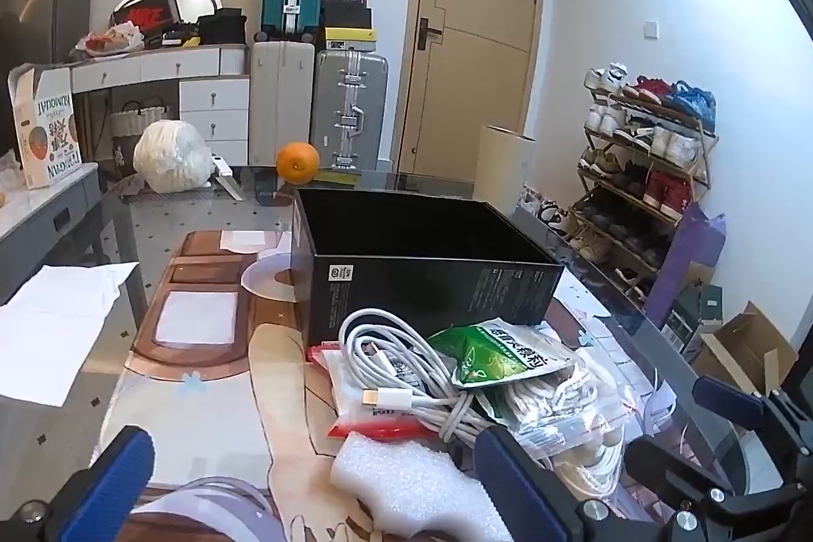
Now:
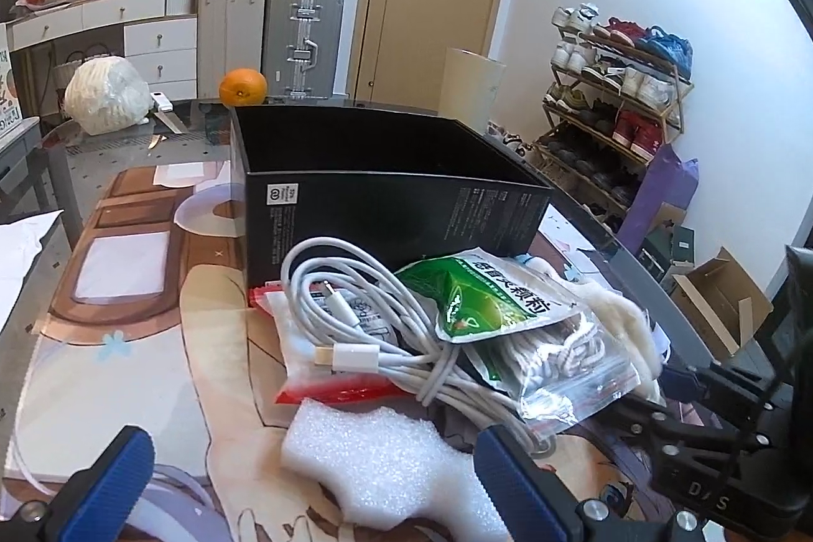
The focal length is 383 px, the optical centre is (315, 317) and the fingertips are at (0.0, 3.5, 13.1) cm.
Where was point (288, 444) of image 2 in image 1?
[336, 465]
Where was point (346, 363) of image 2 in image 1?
[386, 402]
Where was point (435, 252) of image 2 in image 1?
[461, 322]
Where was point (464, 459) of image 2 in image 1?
[474, 483]
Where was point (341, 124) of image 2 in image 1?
[389, 209]
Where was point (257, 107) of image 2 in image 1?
[318, 192]
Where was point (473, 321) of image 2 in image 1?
[482, 372]
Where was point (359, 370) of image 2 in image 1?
[396, 408]
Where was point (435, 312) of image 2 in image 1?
[454, 367]
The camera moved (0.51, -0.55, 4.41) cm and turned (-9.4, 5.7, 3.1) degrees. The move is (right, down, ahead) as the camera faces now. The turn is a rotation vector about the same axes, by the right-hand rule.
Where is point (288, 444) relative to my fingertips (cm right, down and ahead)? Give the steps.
Match in image 1: (336, 465)
Lens distortion: too large to triangulate
Estimated depth ~ 12.4 cm
Right of the camera ~ -0.9 cm
Down from the camera ~ 4.3 cm
Offset = (right, down, depth) - fingertips = (-0.9, 4.3, 12.4) - (0.0, 3.5, 13.1) = (-0.9, 0.8, -0.7) cm
Between the fingers? yes
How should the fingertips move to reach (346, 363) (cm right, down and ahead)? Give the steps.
Match in image 1: (386, 402)
Lens distortion: too large to triangulate
Estimated depth ~ 13.4 cm
Right of the camera = (x - centre x) * depth / focal length = (346 - 315) * 13.4 / 383 = 1.1 cm
Down from the camera = (y - centre y) * depth / focal length = (363 - 317) * 13.4 / 383 = 1.6 cm
Offset = (right, down, depth) - fingertips = (1.1, 1.6, 13.4) - (0.0, 3.5, 13.1) = (1.1, -1.9, 0.3) cm
Between the fingers? maybe
